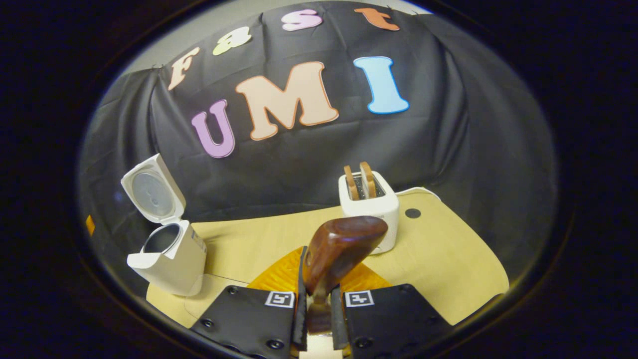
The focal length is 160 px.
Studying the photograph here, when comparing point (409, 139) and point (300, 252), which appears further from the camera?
point (409, 139)

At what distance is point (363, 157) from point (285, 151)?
1.058ft

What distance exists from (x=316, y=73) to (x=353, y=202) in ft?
1.879

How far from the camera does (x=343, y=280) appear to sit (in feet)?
0.286

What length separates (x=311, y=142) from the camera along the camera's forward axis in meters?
0.635

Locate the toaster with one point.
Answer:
(371, 212)

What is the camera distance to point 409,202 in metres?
0.498

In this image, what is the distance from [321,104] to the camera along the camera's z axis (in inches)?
22.21

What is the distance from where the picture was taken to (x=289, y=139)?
2.080ft

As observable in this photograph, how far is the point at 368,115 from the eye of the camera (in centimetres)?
56.1

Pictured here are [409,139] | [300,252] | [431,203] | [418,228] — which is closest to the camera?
[300,252]

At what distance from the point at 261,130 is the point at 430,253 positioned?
762 millimetres

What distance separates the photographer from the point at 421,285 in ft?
0.739

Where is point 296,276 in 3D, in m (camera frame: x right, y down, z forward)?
(-0.015, 0.072, 0.091)

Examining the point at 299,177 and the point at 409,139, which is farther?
the point at 299,177

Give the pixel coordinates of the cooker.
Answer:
[172,262]

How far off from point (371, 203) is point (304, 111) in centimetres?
48.2

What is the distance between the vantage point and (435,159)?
1.883ft

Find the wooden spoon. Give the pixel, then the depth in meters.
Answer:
(343, 247), 0.064 meters

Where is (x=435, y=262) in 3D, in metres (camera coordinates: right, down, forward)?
(0.279, 0.217, 0.264)
